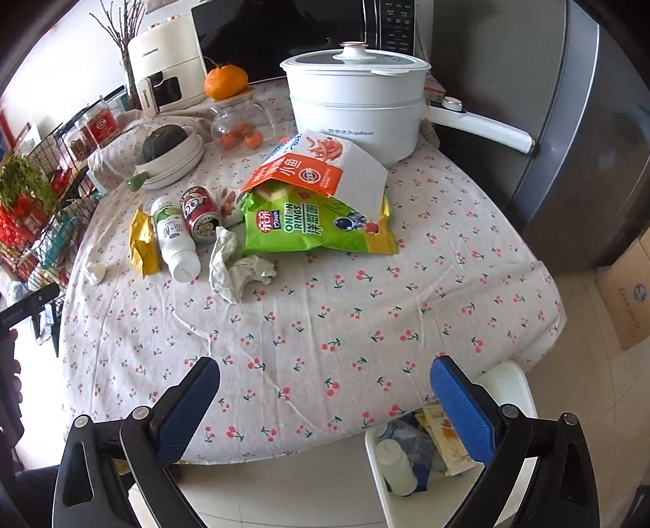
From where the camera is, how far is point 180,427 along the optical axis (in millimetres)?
62

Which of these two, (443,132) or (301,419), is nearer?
(301,419)

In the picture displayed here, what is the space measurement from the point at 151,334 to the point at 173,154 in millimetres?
337

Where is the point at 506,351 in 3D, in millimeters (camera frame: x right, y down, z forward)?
(196, 89, 207)

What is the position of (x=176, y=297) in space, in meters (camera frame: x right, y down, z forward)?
(-0.188, 0.039, 0.280)

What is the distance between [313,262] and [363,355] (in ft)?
0.402

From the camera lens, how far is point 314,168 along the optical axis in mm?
282

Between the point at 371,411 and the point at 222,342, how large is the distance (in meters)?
0.166

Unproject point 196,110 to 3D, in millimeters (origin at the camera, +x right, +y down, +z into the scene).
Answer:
(-319, -396, 490)

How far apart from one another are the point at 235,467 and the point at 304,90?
2.326ft

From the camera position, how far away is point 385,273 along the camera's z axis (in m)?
0.278

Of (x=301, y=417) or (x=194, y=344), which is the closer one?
(x=301, y=417)

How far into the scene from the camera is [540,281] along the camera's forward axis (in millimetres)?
245

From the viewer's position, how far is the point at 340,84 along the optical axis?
0.266m

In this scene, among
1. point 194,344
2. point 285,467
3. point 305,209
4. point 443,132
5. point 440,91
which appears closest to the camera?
point 194,344

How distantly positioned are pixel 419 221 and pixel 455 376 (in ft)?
0.881

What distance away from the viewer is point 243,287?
0.281m

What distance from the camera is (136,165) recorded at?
1.251 ft

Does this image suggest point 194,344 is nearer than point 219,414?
No

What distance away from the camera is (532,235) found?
15.73 inches

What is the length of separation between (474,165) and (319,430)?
26.06 inches

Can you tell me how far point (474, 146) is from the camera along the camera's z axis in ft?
1.684

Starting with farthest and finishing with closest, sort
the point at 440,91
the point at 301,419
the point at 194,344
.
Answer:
the point at 440,91 → the point at 194,344 → the point at 301,419
